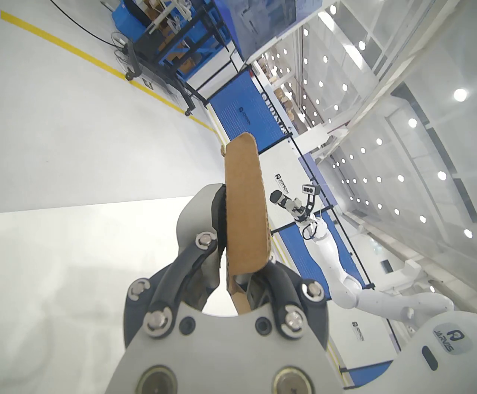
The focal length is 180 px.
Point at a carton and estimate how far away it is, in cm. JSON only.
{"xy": [243, 185], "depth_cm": 10.7}
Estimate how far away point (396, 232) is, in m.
5.495
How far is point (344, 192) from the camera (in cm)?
655.3
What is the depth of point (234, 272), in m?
0.085
